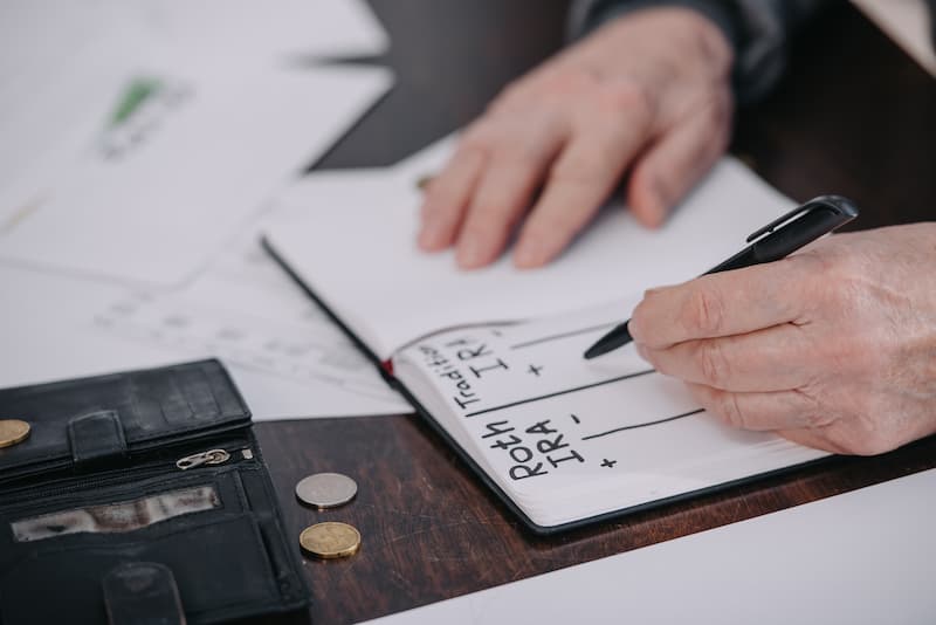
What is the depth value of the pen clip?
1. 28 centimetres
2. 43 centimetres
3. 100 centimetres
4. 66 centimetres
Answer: 4
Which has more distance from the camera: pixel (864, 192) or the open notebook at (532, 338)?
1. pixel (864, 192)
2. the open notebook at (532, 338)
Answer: 1
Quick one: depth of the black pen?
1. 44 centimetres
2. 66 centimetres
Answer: 2
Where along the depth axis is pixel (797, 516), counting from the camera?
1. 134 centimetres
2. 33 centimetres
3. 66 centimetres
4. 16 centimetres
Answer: 3
